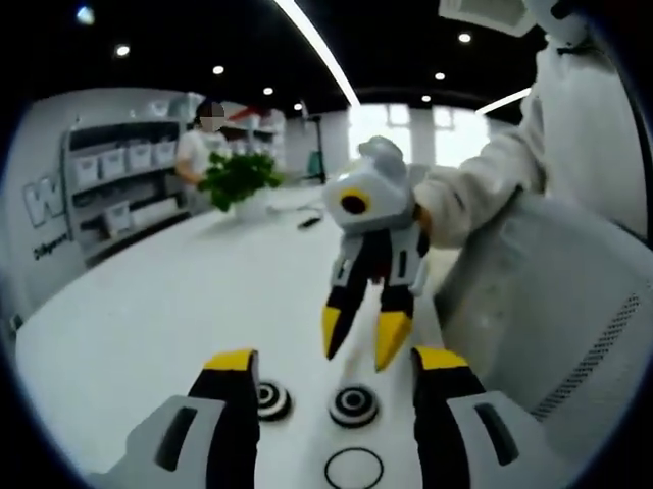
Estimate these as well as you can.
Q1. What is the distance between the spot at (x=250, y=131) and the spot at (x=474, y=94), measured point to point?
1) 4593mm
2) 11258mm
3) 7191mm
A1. 1) 4593mm

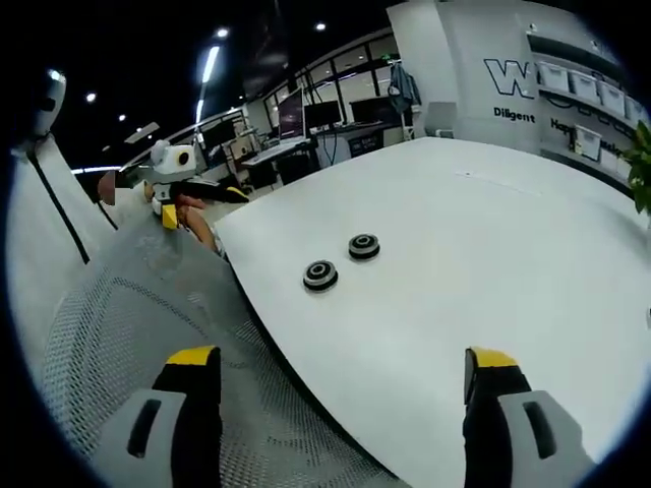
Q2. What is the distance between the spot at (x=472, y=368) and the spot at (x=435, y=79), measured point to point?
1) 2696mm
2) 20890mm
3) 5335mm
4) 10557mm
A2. 1) 2696mm

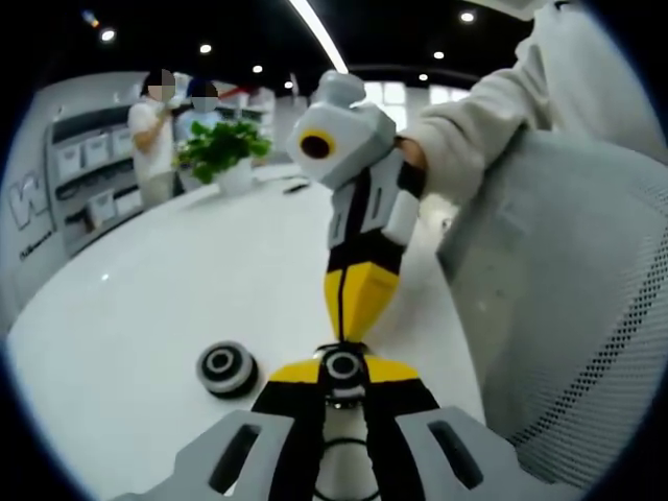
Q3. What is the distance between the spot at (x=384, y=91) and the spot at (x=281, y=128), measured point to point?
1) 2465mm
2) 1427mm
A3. 1) 2465mm

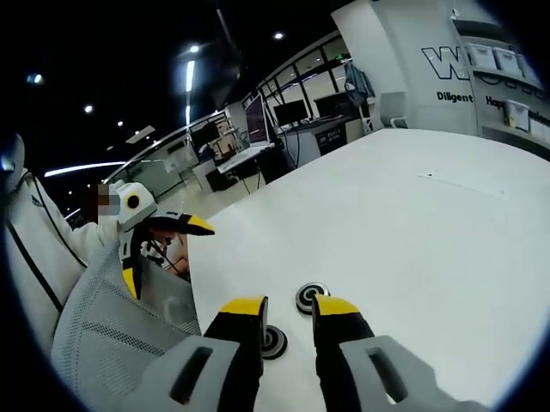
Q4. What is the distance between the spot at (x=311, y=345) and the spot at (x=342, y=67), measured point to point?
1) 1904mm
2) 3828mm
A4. 2) 3828mm

